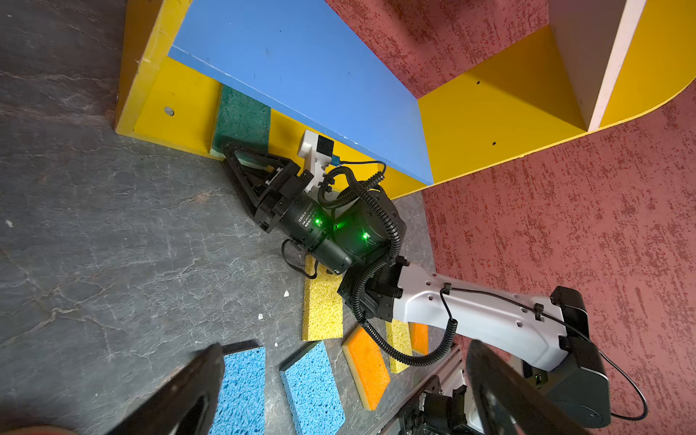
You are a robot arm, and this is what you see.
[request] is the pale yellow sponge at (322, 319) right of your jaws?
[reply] No.
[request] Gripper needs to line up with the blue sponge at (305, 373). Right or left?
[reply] Left.
